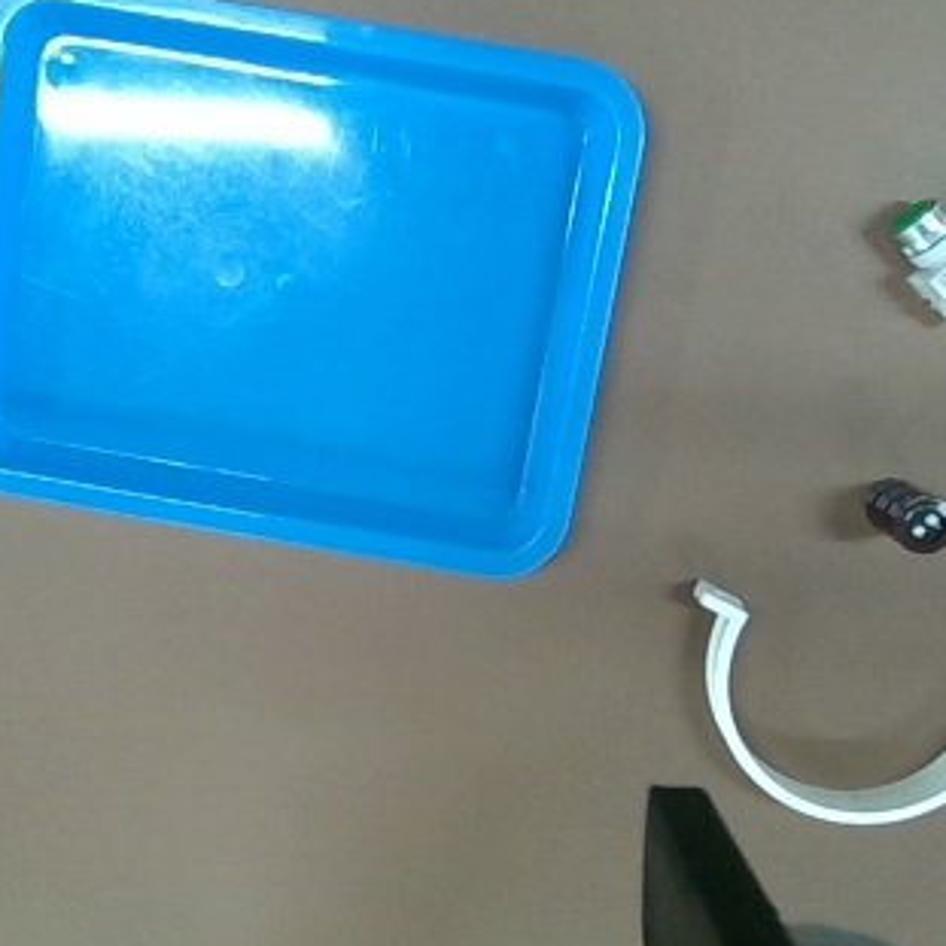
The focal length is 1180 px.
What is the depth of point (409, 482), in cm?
63.4
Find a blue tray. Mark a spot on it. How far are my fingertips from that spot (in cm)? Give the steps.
Where the fingertips would meet: at (297, 854), depth ≈ 16.4 cm
Blue tray: at (284, 281), depth ≈ 62.1 cm
Ahead = object depth - fingertip depth = 62.1 - 16.4 = 45.7 cm
Right of the fingertips ≈ -3.6 cm
Down from the fingertips ≈ -12.9 cm
Distance = √(ahead² + right² + down²) = √(45.7² + (-3.6)² + (-12.9)²) = 47.6 cm
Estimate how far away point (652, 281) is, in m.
0.613
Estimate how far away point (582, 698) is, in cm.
65.0
